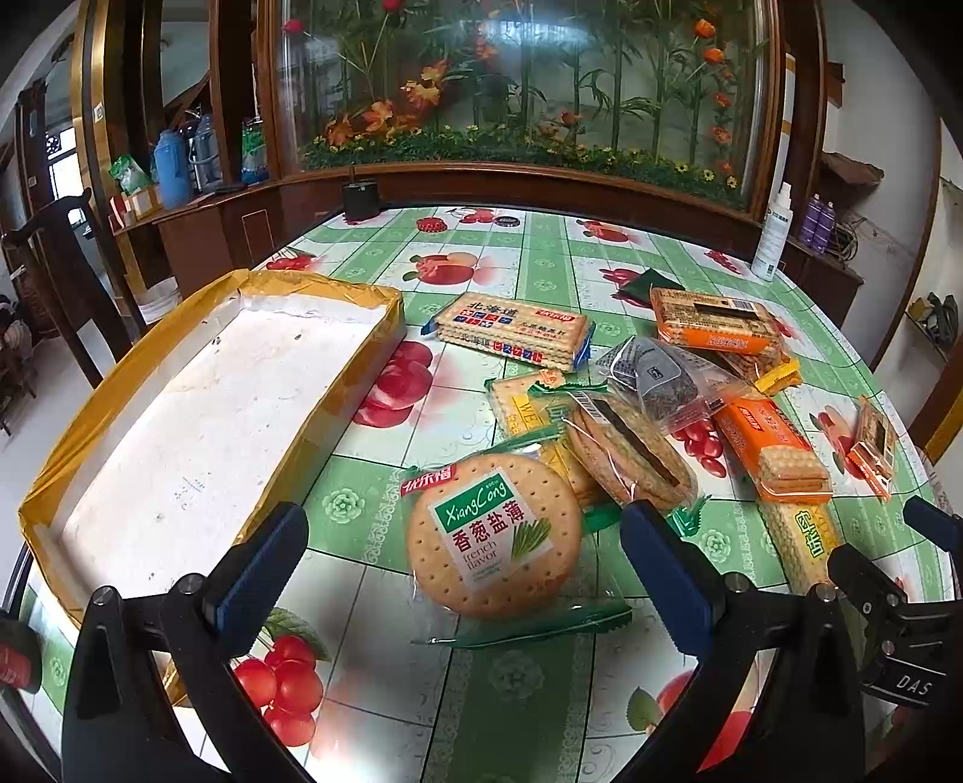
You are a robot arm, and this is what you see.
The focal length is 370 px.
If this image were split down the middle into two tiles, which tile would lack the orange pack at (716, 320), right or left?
left

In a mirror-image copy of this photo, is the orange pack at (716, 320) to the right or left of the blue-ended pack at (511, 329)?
left

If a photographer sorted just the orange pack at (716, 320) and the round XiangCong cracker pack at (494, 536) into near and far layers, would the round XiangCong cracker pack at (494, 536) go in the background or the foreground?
the foreground

